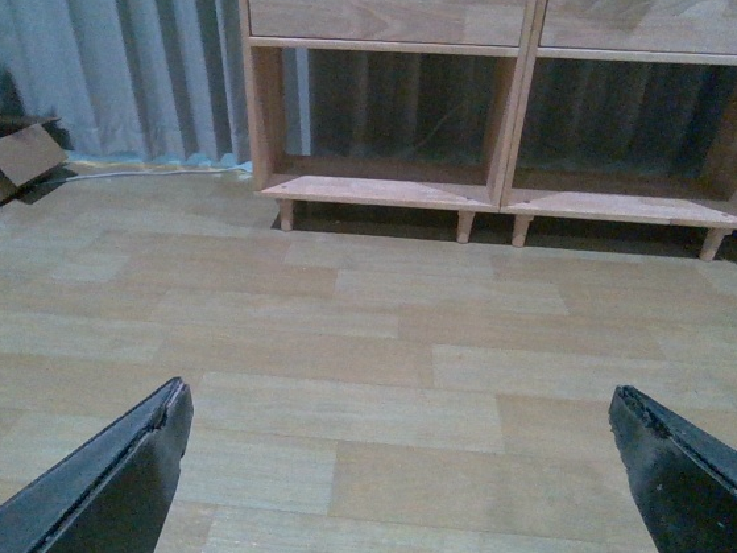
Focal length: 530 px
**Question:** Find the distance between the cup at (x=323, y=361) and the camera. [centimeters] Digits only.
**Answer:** No cup in view

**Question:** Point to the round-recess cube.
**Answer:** Not visible

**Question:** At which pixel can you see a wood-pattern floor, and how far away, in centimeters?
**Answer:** (x=367, y=298), 109.4 cm

